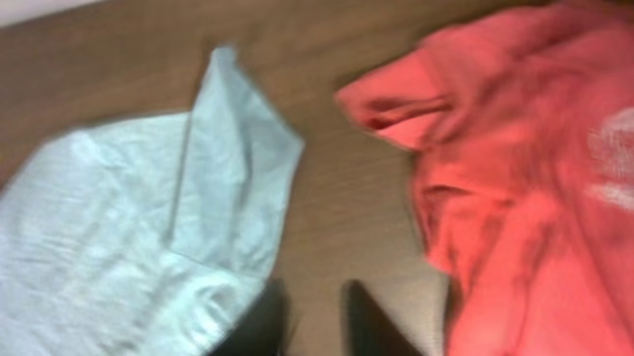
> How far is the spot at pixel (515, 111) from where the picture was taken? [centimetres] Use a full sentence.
From where the picture was taken, the spot at pixel (515, 111) is about 27.5 centimetres away.
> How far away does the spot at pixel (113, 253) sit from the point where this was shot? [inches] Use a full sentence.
The range from the camera to the spot at pixel (113, 253) is 12.1 inches.
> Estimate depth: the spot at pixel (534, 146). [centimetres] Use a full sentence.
Seen from the camera, the spot at pixel (534, 146) lies at a depth of 27.4 centimetres.
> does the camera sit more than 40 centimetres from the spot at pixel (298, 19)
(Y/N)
N
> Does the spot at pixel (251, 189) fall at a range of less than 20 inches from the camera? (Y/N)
Y
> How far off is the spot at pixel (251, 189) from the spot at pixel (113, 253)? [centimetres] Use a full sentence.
As the crow flies, the spot at pixel (113, 253) to the spot at pixel (251, 189) is 14.7 centimetres.
